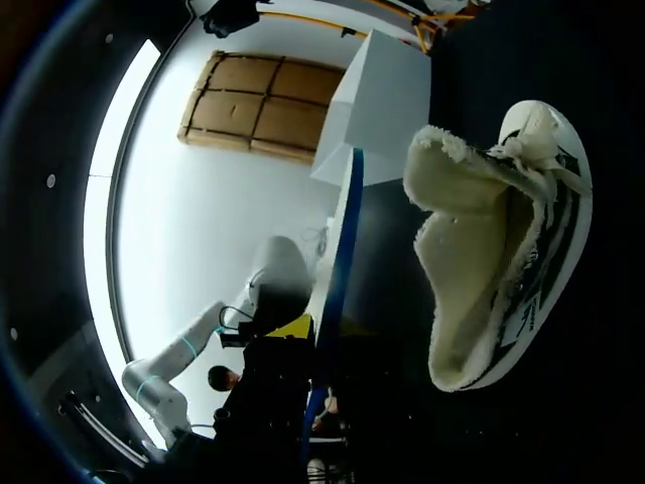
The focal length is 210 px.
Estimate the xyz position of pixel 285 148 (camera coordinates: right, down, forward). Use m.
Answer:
(-0.236, -0.585, 1.287)

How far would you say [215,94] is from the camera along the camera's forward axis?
3.767ft

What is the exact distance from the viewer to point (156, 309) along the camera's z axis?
1.38 meters

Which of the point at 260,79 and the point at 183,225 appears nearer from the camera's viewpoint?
the point at 260,79

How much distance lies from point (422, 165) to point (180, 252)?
5.676 feet

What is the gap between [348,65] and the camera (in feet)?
3.98

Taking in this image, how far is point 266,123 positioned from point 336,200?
73.3cm

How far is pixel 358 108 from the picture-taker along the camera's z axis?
0.28 metres

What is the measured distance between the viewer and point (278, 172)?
142.9 centimetres

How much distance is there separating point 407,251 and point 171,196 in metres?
1.68

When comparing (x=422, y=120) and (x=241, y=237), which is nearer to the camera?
(x=422, y=120)

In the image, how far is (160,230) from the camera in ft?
4.40

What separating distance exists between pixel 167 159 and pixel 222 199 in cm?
61.6

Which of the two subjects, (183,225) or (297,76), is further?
(183,225)

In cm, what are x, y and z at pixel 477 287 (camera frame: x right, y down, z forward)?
(12.7, 4.0, 13.7)

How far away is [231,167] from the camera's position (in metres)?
1.38

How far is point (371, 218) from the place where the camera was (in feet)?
1.57

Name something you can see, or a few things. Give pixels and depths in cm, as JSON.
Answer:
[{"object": "shoe", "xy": [495, 252], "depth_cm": 12.8}]
